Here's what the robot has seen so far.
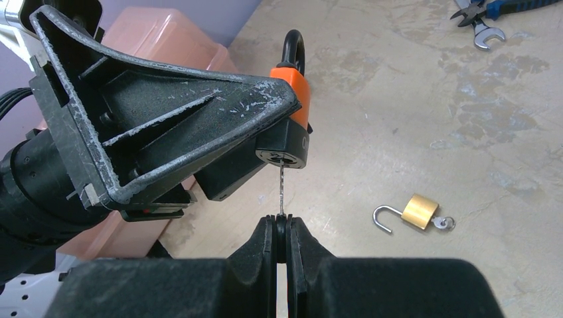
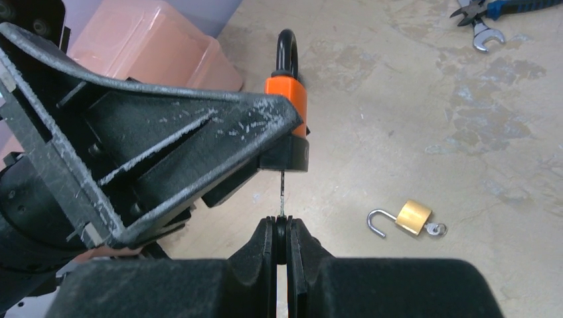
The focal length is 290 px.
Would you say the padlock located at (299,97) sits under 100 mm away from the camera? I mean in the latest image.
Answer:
No
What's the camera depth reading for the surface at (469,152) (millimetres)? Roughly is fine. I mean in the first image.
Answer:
358 mm
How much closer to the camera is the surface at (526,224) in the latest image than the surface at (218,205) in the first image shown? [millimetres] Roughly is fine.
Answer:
202 mm
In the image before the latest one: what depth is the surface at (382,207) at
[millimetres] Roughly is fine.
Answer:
379 mm
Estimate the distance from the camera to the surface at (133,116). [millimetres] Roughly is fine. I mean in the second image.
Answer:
121 mm
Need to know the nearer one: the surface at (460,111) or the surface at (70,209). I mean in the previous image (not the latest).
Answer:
The surface at (70,209)
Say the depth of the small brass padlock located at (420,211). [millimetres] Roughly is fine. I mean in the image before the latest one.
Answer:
345 mm
